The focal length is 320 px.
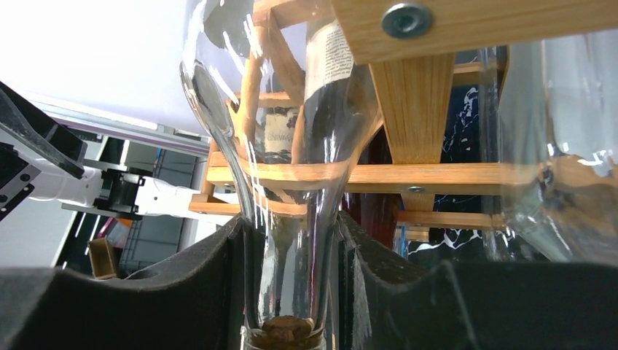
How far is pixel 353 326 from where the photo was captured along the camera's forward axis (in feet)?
0.25

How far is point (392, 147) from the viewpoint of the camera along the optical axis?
12.5 centimetres

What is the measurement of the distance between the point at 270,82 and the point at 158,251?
238.8 centimetres

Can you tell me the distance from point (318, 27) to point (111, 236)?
97.86 inches

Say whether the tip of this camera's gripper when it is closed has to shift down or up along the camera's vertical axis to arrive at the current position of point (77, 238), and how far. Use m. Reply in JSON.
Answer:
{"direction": "down", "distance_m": 0.430}

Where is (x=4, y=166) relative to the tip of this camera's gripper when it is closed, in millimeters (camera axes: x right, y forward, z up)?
(-222, 87, 26)

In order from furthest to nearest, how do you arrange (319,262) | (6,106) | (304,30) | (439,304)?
(6,106) > (319,262) > (304,30) > (439,304)

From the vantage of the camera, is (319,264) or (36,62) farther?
(36,62)

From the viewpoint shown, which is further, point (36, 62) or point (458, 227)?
point (36, 62)

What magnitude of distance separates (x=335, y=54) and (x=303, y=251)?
0.07 m

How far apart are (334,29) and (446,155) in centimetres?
28.9

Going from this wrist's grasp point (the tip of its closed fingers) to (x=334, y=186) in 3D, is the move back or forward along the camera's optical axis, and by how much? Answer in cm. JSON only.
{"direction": "back", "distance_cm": 3.8}

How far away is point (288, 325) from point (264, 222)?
0.120ft

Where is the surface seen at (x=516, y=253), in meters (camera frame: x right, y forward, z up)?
(0.115, 0.174, -0.042)

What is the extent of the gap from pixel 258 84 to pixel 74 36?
68.6 centimetres

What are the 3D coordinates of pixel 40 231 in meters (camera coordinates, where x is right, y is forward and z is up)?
(-1.912, 2.217, -0.378)

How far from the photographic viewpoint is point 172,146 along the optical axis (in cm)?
82.0

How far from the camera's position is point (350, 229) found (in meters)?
0.11

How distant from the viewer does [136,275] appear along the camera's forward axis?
0.227 feet

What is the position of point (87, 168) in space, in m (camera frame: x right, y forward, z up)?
(-0.369, 0.520, 0.017)

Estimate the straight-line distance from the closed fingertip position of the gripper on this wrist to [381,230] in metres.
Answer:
0.08

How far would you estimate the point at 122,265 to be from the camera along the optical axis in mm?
2080

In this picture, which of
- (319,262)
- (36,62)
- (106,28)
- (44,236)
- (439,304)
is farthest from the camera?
(44,236)

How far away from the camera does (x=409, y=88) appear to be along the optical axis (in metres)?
0.09

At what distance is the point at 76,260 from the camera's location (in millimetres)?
2262

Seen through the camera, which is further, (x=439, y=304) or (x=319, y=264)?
(x=319, y=264)

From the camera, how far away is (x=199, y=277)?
0.07m
